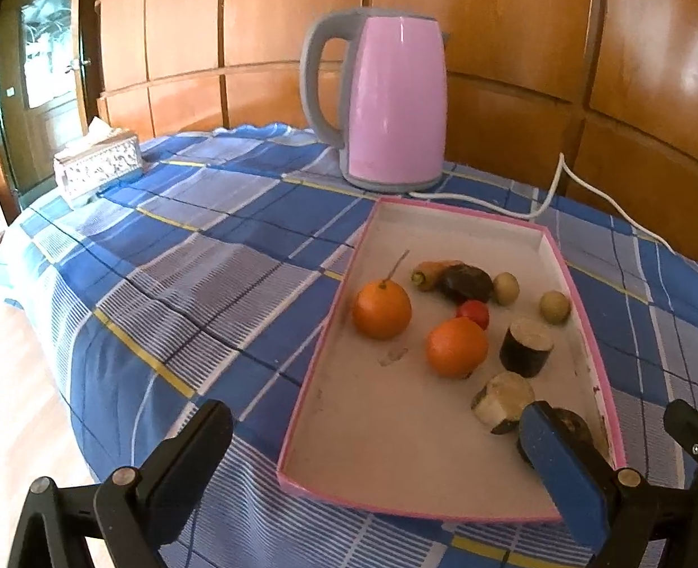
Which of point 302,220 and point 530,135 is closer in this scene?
point 302,220

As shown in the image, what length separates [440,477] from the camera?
0.157 m

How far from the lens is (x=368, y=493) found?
0.152m

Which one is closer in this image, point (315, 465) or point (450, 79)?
point (315, 465)

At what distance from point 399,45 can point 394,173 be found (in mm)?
160

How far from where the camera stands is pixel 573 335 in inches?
8.73

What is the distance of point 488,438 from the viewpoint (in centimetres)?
17.3

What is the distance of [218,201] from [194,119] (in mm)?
547

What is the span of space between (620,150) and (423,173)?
327mm

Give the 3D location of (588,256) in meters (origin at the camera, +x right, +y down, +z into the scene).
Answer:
(0.281, -0.036, 0.337)

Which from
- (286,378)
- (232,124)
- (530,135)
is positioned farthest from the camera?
(232,124)

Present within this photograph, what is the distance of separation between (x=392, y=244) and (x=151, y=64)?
0.976m

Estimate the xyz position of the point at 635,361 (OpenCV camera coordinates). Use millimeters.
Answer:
(246, 65, 217)

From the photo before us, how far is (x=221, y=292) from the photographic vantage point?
27.6 centimetres

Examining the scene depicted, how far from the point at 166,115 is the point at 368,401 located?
39.81 inches

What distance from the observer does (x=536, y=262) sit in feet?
1.010

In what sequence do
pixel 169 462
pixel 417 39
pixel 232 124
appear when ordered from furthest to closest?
1. pixel 232 124
2. pixel 417 39
3. pixel 169 462

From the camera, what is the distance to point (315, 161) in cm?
51.8

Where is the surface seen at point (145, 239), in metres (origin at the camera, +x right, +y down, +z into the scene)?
(-0.240, -0.054, 0.356)

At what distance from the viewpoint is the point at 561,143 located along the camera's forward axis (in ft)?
1.416

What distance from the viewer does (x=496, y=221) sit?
12.90 inches

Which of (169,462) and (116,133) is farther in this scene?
(116,133)

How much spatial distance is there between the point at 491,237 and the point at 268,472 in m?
0.297
